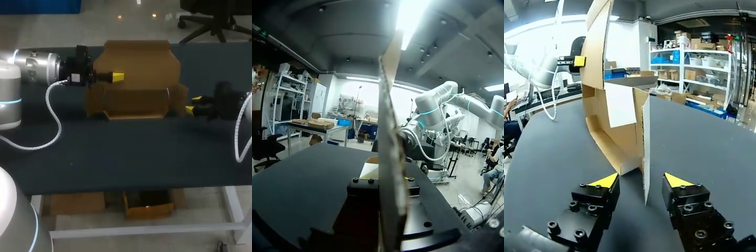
1. I need to know which of the pale sheet at (620, 104) and the point at (601, 211) is farther from the camera.
the pale sheet at (620, 104)
2. does the point at (722, 151) sit closer to the lens than the point at (702, 29) does
Answer yes or no.
yes
3. Is the point at (582, 130) or the point at (568, 34) the nearer one?
the point at (582, 130)
4. depth from camera for the point at (702, 84)
[m]
about 2.14 m
